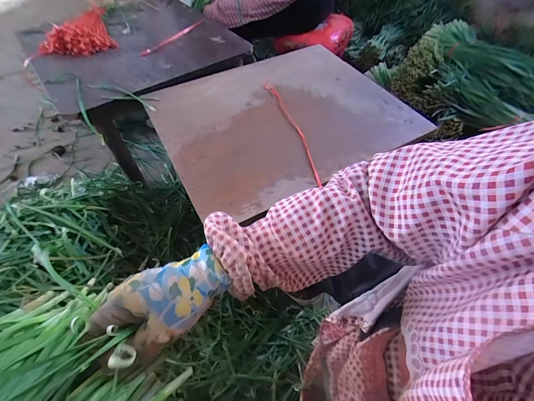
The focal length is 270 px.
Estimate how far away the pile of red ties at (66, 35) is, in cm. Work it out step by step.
Opposite edges: (23, 66), (114, 40)
Actual size ≈ 28.1 cm
Apparent size = √((114 − 23)² + (66 − 40)²) = 95 px
Depth = focal length × actual size ÷ apparent size = 270 × 28.1 ÷ 95 = 79.9 cm
